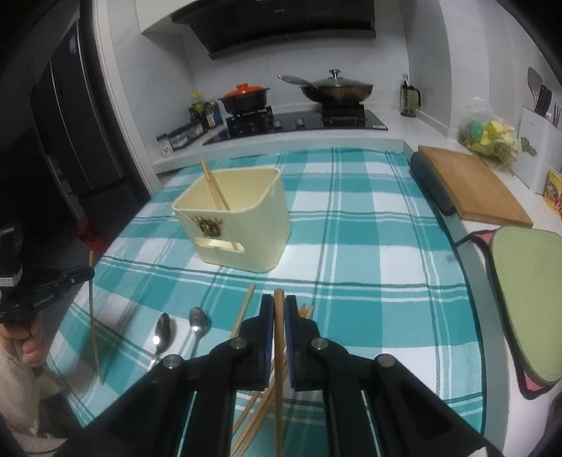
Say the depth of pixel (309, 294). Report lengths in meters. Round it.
0.30
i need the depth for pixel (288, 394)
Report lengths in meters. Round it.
0.21
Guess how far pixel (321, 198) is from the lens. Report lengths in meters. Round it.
0.47
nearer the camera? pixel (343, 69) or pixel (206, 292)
pixel (206, 292)
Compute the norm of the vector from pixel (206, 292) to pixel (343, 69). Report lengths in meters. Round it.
1.21
